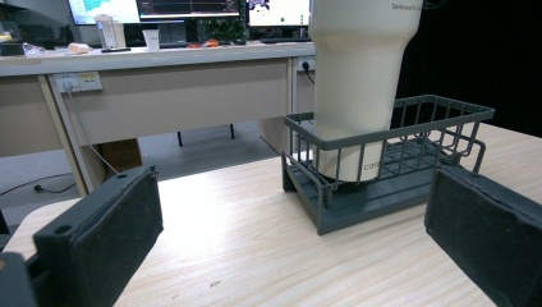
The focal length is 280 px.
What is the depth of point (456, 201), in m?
0.079
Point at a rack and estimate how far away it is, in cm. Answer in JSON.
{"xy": [335, 205], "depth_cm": 30.2}
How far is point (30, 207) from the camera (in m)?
1.445
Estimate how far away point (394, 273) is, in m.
0.240
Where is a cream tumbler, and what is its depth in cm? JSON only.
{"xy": [362, 30], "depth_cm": 21.9}
